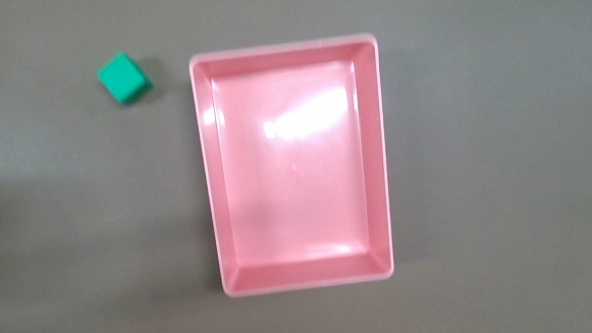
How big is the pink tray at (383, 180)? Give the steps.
Real size ≈ 32.8 cm
Edges: (282, 46), (311, 287)
Apparent size = √((311 − 282)² + (287 − 46)²) = 243 px
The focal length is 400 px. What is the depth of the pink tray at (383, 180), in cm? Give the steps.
Distance from the camera = focal length × real size ÷ apparent size = 400 × 32.8 ÷ 243 = 54.0 cm
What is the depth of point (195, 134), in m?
0.61
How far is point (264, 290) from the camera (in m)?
0.56
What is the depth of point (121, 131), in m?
0.61
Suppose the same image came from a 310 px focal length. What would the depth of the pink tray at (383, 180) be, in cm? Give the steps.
Distance from the camera = focal length × real size ÷ apparent size = 310 × 32.8 ÷ 243 = 41.8 cm
